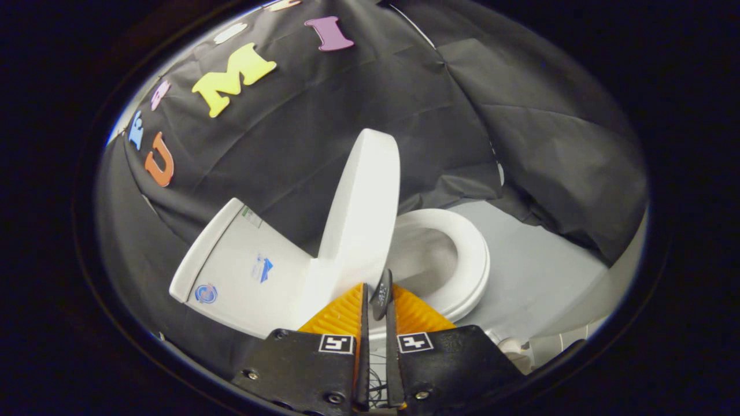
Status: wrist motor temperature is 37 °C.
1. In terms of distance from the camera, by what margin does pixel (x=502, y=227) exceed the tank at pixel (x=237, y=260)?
41.3 centimeters
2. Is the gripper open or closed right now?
The gripper looks closed or nearly closed, with its fingers close together.
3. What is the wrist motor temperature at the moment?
The wrist motor temperature is 37 °C.
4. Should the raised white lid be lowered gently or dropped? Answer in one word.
Gently
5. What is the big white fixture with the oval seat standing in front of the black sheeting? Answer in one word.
Toilet
